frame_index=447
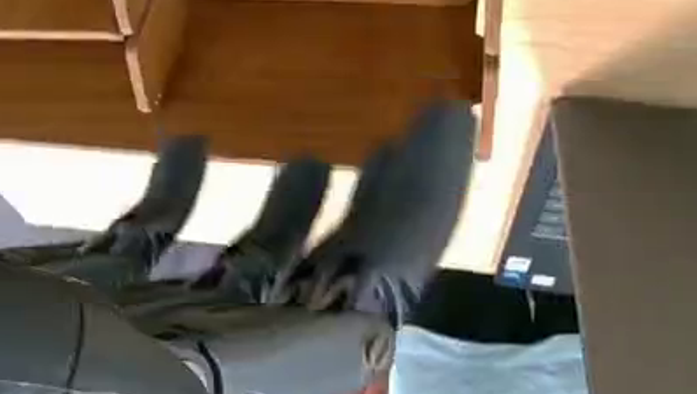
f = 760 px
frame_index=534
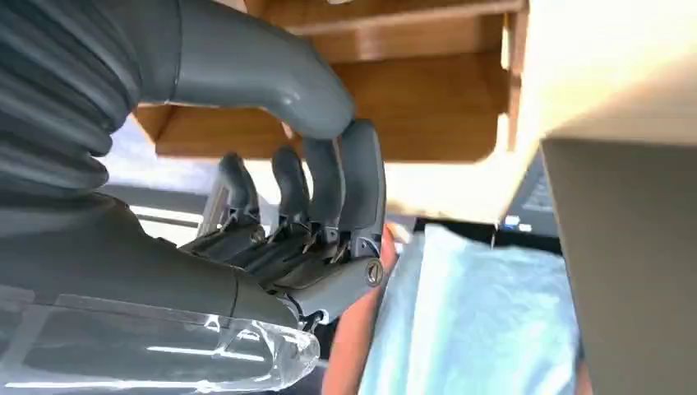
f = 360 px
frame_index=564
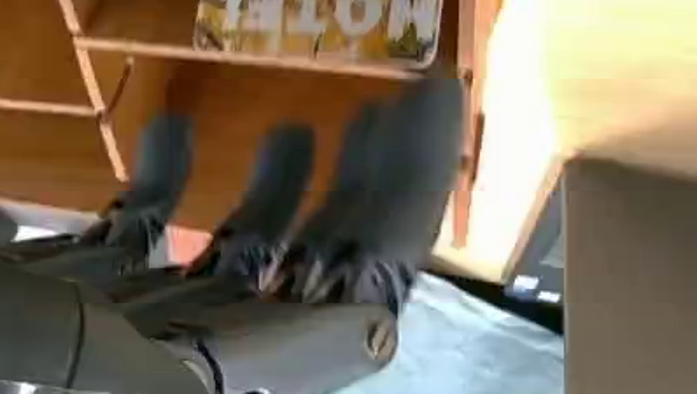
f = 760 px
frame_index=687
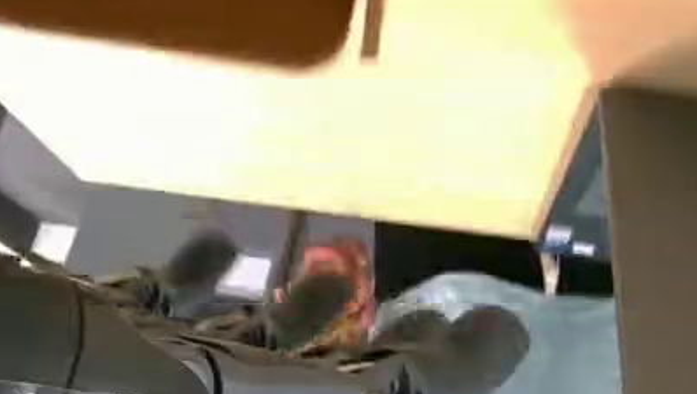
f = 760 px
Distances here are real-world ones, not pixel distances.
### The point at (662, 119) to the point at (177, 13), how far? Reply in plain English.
The 3D distance between the point at (662, 119) and the point at (177, 13) comes to 27.2 cm.

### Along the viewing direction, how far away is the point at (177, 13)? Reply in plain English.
In this image, the depth of the point at (177, 13) is roughly 18.0 cm.

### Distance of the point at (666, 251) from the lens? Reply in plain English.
The estimated depth of the point at (666, 251) from the camera is 30.3 cm.

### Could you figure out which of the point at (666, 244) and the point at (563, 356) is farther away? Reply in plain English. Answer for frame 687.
Comparing how far the point at (666, 244) and the point at (563, 356) are from the camera, the farther is the point at (563, 356).

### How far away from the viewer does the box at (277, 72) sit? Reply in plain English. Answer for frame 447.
The box at (277, 72) sits 23.3 cm from the camera.

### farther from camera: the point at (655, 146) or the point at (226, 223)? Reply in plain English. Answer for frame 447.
As for the point at (655, 146) and the point at (226, 223), the farther away is the point at (226, 223).

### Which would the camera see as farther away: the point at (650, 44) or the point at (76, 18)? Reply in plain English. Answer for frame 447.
Ranking the point at (650, 44) and the point at (76, 18) by depth, the farther comes out as the point at (650, 44).

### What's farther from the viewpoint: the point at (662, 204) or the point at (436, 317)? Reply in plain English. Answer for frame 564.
Comparing the point at (436, 317) and the point at (662, 204), the more distant object is the point at (436, 317).

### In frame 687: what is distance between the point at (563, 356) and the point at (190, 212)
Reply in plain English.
The direct distance between the point at (563, 356) and the point at (190, 212) works out to 77.4 cm.

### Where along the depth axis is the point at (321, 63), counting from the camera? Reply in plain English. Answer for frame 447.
Seen from the camera, the point at (321, 63) lies at a depth of 23.3 cm.

